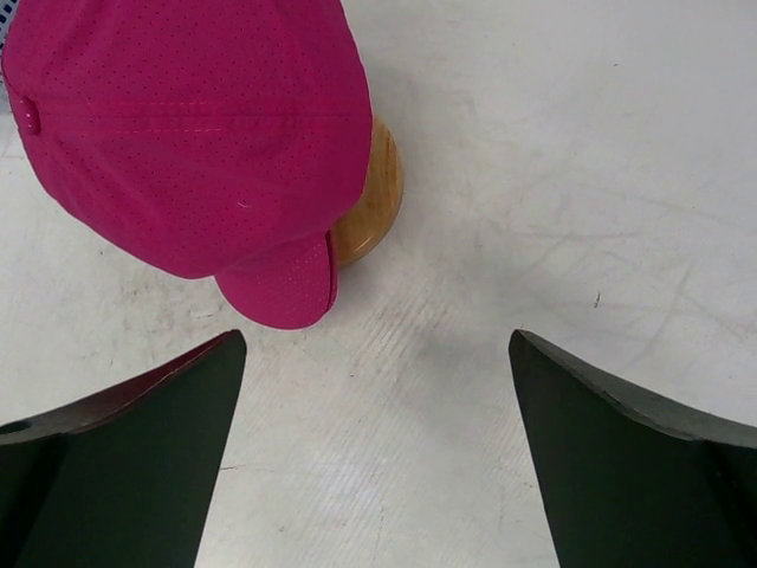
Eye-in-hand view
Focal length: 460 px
Q1. Which side of the wooden disc needs a block so the pink hat can't slide sideways into it, right or left, from the camera's view?
A) left
B) right
A1. A

Q2. To pan the camera from the pink hat toward the wooden disc, which way should it not turn, right or left?
A) right
B) left
A2. B

Q3. If someone said the pink hat is farther from the camera than the wooden disc, would they be right or wrong?
A) right
B) wrong
A3. B

Q4. Working up from the photo's lower edge, would the pink hat be met sooner than the pink brim?
A) no
B) yes
A4. A

Q5. Would the pink brim lead if the pink hat and the pink brim got reeled in toward the camera together?
A) no
B) yes
A5. A

Q6. If this image were rotated 180 degrees, which side of the gripper would the pink brim be on, left or right?
A) left
B) right
A6. B

